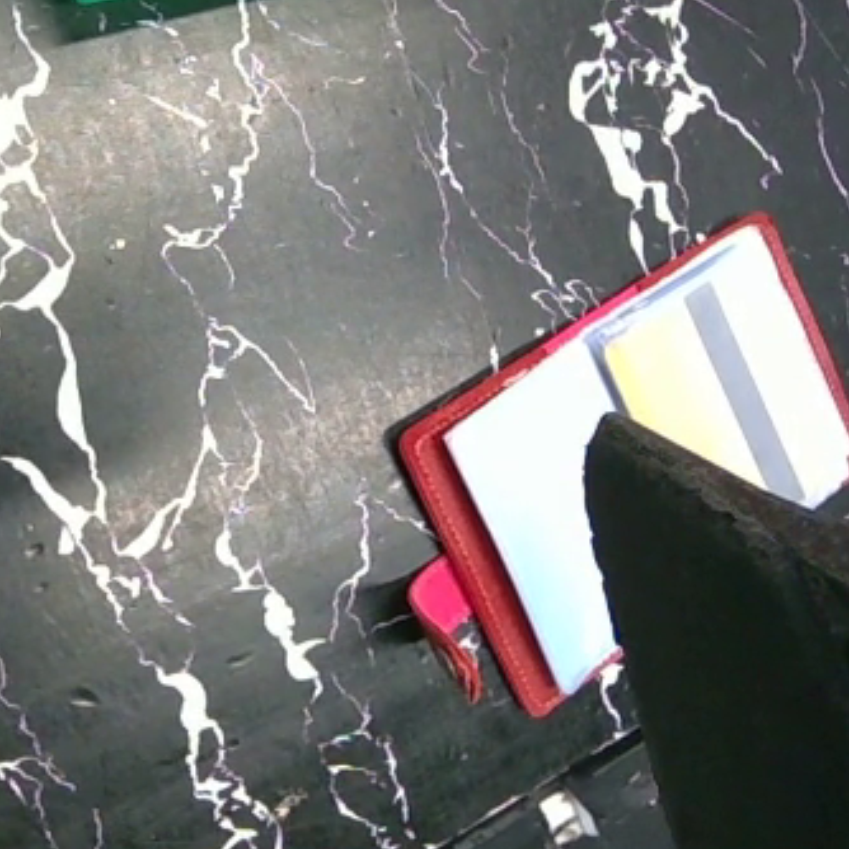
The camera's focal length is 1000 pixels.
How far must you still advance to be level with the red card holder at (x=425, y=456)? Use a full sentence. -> The axial distance from the jaws to the red card holder at (x=425, y=456) is 0.076 m.
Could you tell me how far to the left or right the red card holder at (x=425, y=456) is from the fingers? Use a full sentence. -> The off-center distance of the red card holder at (x=425, y=456) from the gripper centerline is 0.039 m to the right.
